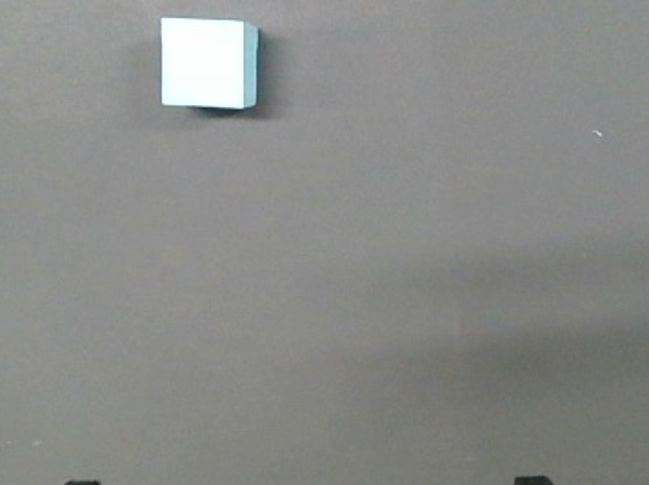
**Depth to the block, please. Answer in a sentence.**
From the viewpoint of this photo, the block is 48.5 cm away.

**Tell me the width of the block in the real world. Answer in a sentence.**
The true width of the block is 6.4 cm.

